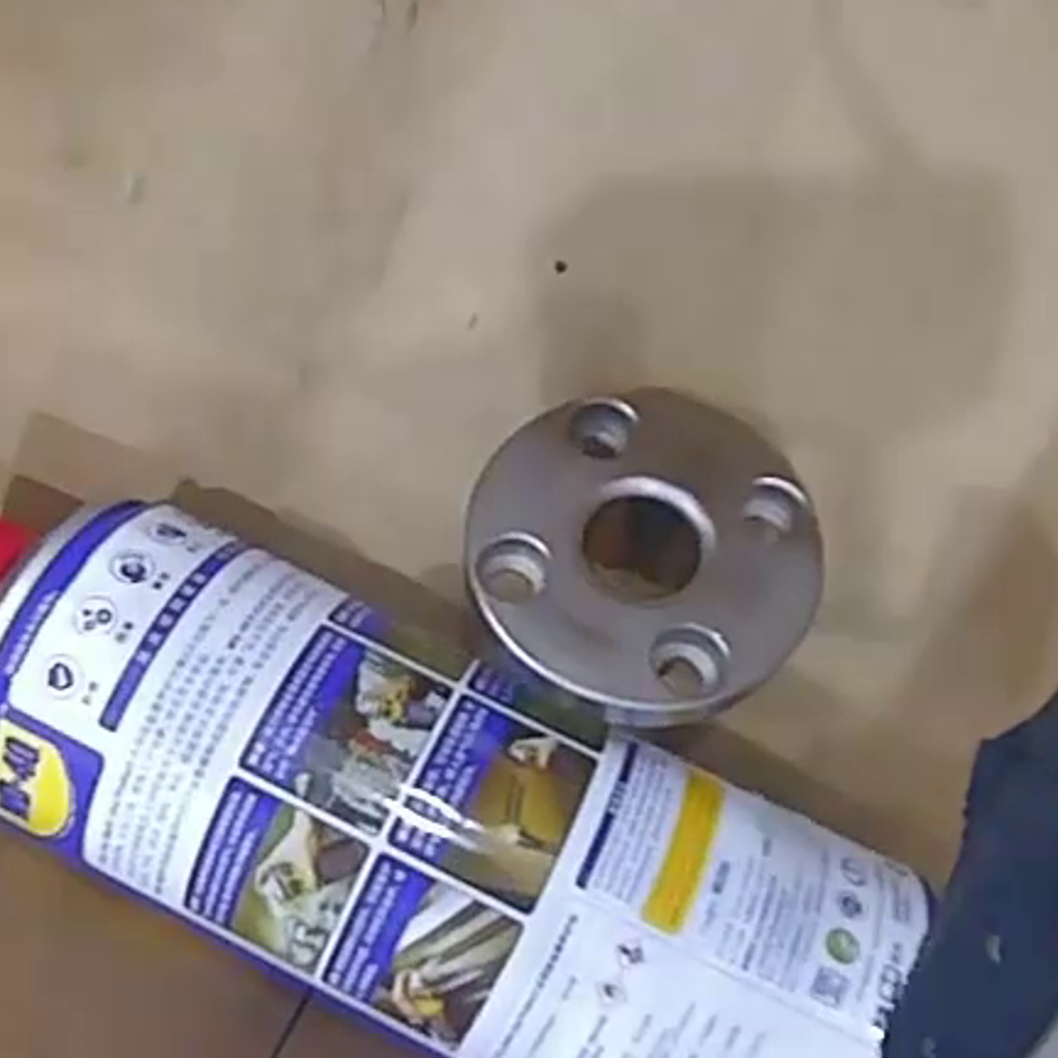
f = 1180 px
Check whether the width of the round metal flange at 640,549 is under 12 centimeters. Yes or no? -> yes
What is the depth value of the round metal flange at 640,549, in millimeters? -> Its depth is about 188 millimeters.
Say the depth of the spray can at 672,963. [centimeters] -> Close to 17.1 centimeters.
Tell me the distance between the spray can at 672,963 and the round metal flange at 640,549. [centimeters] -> Roughly 6.4 centimeters in a straight line.
